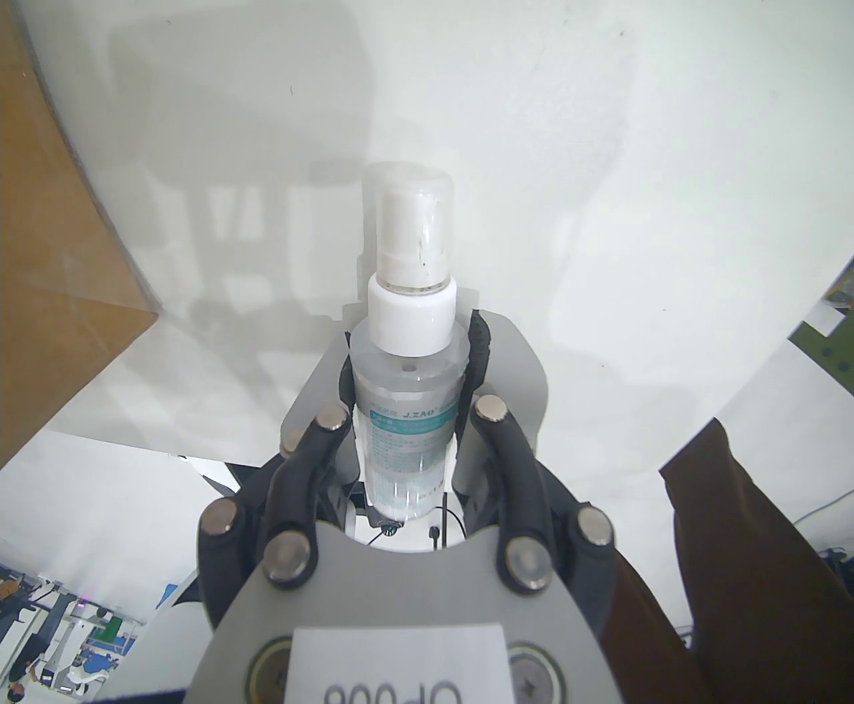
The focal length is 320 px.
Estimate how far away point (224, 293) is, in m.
0.122
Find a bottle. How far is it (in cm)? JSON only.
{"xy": [410, 348], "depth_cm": 9.1}
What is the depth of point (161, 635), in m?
0.369
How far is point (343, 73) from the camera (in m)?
0.078
